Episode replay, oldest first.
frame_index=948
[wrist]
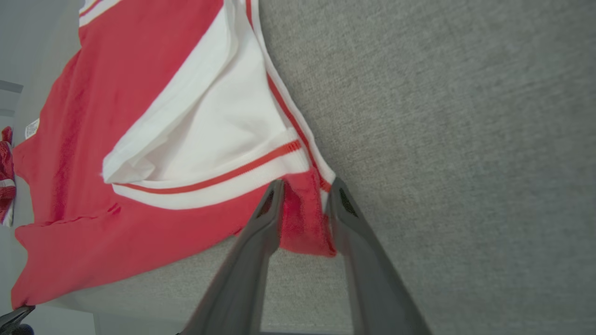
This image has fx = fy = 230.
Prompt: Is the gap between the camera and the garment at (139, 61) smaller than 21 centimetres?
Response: yes

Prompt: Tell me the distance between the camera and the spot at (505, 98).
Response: 7.0 centimetres

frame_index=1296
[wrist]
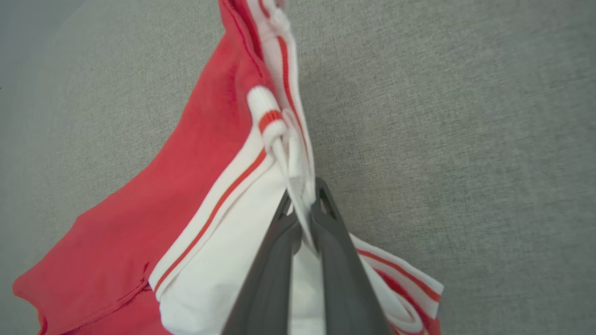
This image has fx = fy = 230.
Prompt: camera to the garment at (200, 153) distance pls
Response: 15.6 centimetres

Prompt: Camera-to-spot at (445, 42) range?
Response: 11.8 centimetres

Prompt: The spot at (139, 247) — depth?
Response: 17.1 centimetres

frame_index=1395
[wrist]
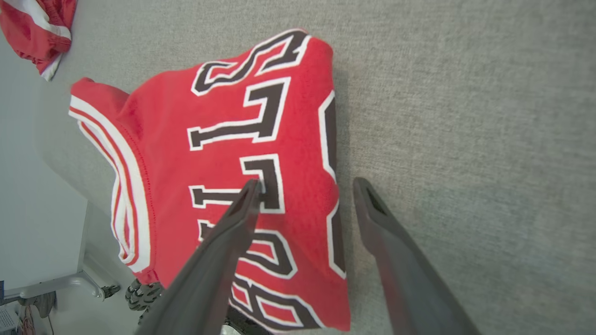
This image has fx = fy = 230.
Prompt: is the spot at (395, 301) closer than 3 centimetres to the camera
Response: no

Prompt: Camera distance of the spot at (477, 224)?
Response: 9.2 centimetres

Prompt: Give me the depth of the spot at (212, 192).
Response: 12.3 centimetres

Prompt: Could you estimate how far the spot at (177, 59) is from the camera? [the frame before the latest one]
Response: 18.1 centimetres

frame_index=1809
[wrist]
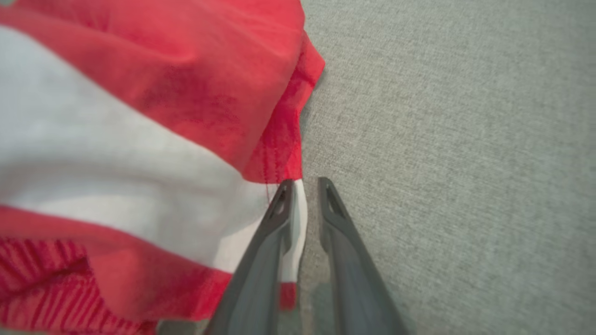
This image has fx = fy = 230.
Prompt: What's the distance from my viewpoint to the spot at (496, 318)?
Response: 7.3 centimetres

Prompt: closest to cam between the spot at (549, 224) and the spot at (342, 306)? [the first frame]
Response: the spot at (549, 224)

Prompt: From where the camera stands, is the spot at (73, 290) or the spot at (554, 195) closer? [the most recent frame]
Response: the spot at (73, 290)

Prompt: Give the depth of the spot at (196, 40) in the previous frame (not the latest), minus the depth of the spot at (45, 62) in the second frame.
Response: -11.0 centimetres

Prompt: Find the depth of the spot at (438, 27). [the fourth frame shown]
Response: 13.4 centimetres

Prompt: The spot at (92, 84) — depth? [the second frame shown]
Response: 22.5 centimetres

